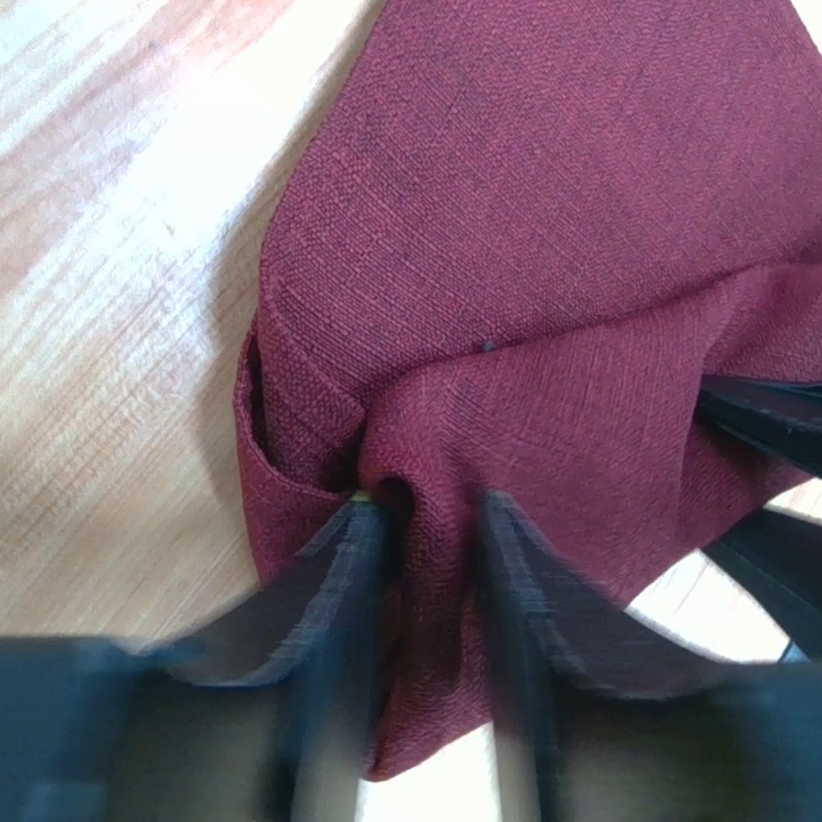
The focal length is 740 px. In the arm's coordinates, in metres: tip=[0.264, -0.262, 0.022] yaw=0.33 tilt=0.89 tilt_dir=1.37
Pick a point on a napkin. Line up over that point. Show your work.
Napkin: pixel (587, 223)
Going straight down, the gripper lands at: (431, 512)
Offset right in the image: about 0.053 m
Offset up in the image: about 0.061 m
Image right, in the arm's axes = (cos(yaw), sin(yaw)) = (cos(0.33), sin(0.33)) = (0.946, 0.324)
Image up, in the arm's axes = (-sin(yaw), cos(yaw)) = (-0.324, 0.946)
Move = offset right * image right + offset up * image up = 0.053 * (0.946, 0.324) + 0.061 * (-0.324, 0.946) = (0.030, 0.075) m
Goal = tip + move = (0.264, -0.262) + (0.030, 0.075) = (0.294, -0.187) m
Length of the move = sqrt(0.030^2 + 0.075^2) = 0.081 m
Lined up to begin with (within 0.02 m)? 0.081 >= 0.02, so no
